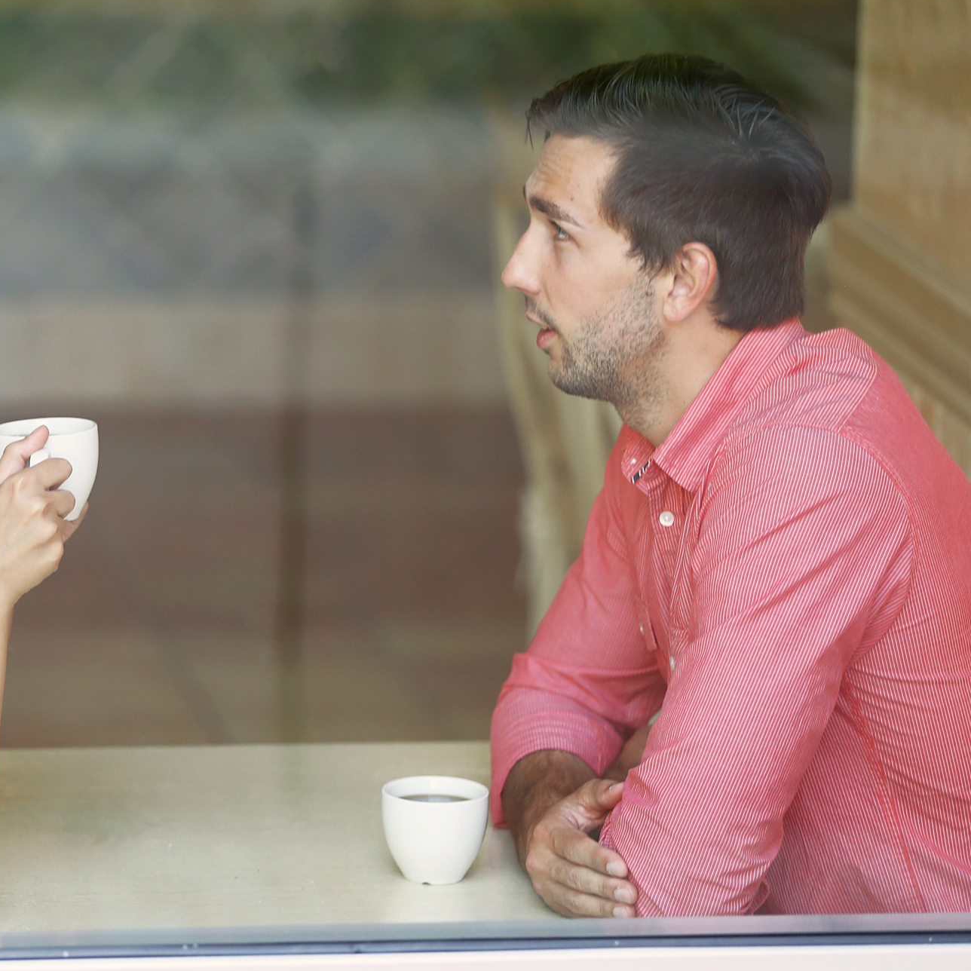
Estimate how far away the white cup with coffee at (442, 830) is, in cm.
361.5
